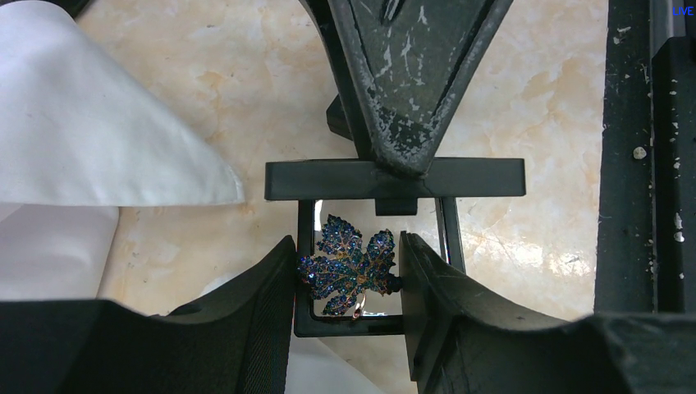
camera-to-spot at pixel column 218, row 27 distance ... 29.1 cm
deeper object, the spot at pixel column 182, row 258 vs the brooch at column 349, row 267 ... The spot at pixel column 182, row 258
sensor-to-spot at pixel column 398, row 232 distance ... 20.9 cm
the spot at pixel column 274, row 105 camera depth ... 25.5 cm
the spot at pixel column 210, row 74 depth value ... 27.2 cm
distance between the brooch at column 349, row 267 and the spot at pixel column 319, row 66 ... 18.1 cm
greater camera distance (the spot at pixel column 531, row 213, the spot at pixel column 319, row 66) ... The spot at pixel column 319, row 66
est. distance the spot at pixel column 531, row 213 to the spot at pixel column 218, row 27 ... 27.6 cm
